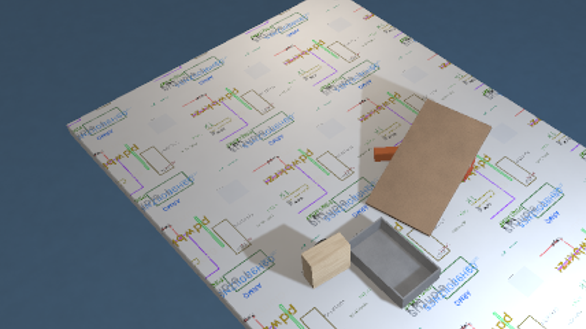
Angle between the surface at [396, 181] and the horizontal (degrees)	23°
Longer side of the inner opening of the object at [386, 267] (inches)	5 in
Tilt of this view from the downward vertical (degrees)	42°
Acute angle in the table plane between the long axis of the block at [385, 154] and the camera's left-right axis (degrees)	1°
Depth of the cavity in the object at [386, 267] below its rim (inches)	1 in
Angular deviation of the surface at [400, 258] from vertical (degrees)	89°
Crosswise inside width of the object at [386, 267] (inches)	3 in
